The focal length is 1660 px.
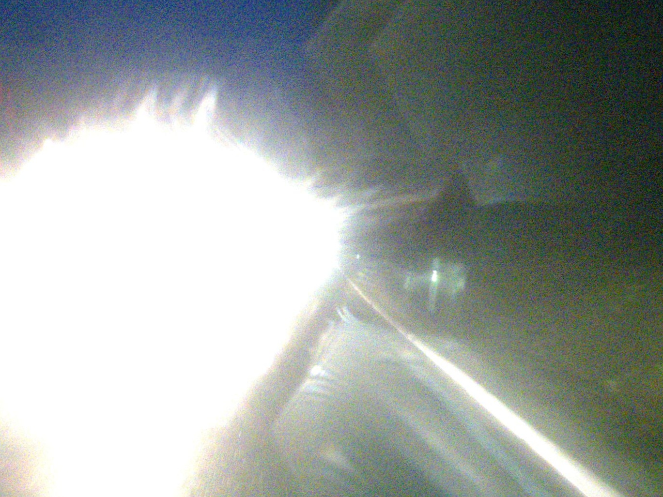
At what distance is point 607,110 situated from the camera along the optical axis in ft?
108

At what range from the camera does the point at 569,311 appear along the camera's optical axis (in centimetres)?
2057

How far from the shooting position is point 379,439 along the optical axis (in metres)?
11.7

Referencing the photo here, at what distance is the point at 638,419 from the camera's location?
1197 centimetres

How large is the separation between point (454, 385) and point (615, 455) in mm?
5875

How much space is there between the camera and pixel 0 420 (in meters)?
12.5

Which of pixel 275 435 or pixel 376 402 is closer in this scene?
pixel 275 435

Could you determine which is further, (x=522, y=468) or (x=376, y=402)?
(x=376, y=402)

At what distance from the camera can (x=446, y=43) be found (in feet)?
167

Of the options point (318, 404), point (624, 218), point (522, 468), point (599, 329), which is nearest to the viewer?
point (522, 468)

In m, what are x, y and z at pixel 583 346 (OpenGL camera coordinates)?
(2.62, -1.01, -17.30)

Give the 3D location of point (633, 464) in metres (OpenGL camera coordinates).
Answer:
(1.75, -1.25, -9.67)

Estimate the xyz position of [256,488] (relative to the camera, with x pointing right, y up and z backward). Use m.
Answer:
(-0.43, -1.37, -9.53)

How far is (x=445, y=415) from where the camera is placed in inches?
525

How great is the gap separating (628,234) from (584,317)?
5.99 m

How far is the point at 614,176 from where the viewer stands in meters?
32.4

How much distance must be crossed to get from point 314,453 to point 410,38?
142ft

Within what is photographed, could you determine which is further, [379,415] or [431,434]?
[379,415]

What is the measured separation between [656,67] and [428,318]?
19.0 ft

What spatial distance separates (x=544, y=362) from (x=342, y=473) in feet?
23.8

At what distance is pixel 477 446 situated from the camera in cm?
1153

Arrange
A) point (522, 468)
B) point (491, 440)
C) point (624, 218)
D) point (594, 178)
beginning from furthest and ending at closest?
point (594, 178), point (624, 218), point (491, 440), point (522, 468)

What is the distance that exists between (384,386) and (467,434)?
12.3 ft
